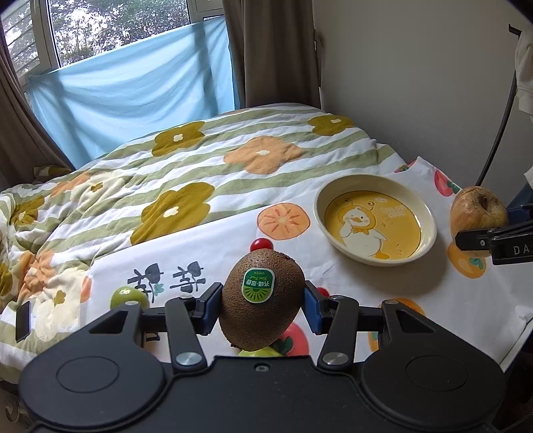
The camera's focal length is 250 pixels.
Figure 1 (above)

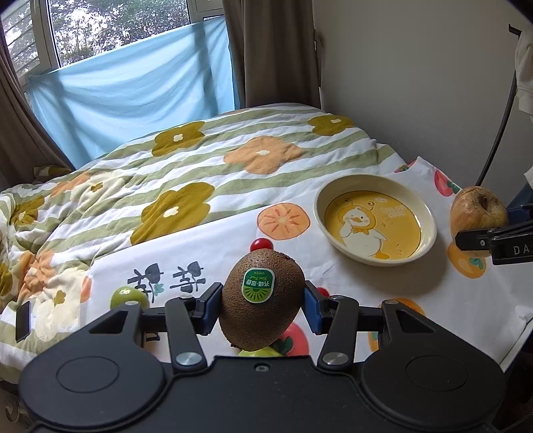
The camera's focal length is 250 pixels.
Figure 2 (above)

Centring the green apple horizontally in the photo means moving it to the right.
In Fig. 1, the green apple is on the left.
